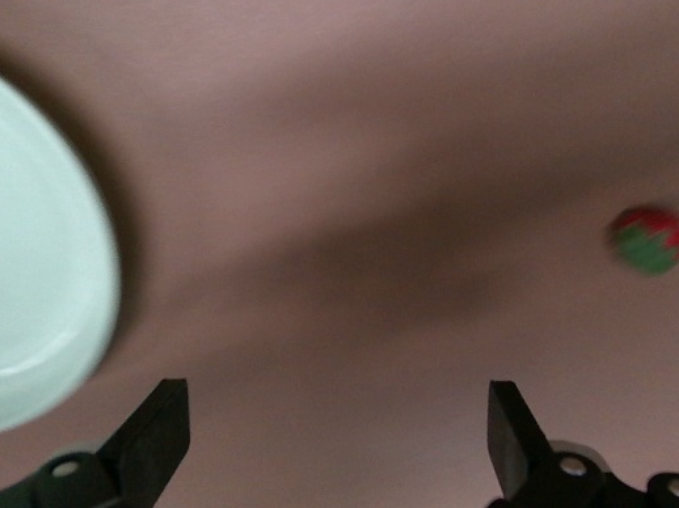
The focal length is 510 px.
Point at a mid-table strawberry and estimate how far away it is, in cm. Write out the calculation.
Pixel: (648, 238)
Endpoints: (624, 211), (677, 263)
Apparent size = √((677 − 624)² + (263 − 211)²) = 74 px
True size ≈ 3.4 cm
Distance = focal length × true size / apparent size = 510 × 3.4 / 74 = 23.4 cm
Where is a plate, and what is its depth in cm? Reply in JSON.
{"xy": [13, 272], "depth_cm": 23.8}
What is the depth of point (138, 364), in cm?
26.2
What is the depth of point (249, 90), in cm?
22.3
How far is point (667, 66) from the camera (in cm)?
22.8
